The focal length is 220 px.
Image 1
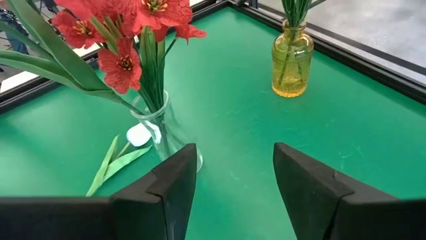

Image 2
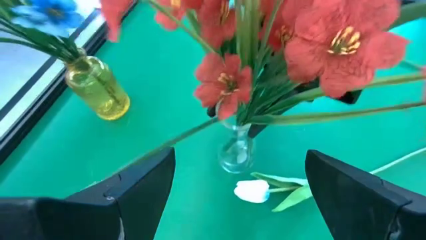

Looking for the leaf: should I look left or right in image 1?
left
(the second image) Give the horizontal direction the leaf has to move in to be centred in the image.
left
